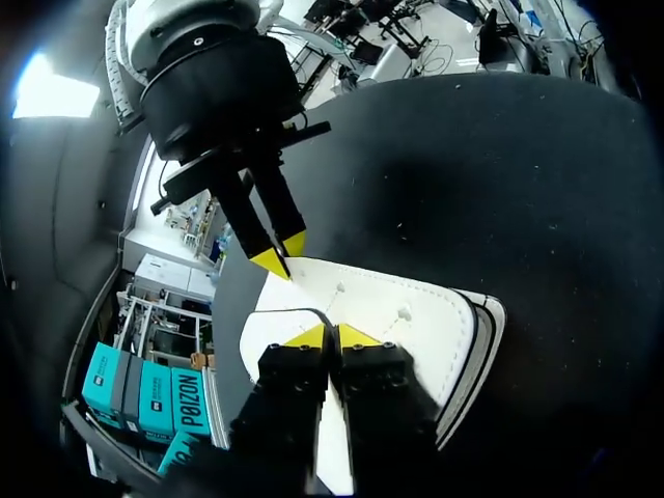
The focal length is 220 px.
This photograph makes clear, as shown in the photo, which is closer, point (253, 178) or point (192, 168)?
point (192, 168)

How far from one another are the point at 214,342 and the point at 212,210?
4270 mm

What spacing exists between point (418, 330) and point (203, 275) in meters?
4.808

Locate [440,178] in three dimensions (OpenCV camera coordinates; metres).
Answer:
(0.070, -0.044, 0.124)

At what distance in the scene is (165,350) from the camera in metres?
2.152

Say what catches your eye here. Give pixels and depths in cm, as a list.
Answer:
- bag (415, 322): 8.5 cm

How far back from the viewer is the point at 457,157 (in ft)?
0.382

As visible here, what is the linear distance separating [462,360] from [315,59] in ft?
17.883

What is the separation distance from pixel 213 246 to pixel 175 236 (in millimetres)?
1178

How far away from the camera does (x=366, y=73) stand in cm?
128.1

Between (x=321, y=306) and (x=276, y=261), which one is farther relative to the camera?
(x=276, y=261)

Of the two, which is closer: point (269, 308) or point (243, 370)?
point (269, 308)

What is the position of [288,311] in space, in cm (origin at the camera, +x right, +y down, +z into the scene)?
(-3.2, 4.9, 15.9)

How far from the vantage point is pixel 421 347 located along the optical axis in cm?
7.7

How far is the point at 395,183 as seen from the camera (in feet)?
0.513

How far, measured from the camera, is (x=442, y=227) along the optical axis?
11.6cm

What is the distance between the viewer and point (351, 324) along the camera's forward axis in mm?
116

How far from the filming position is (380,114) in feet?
0.646
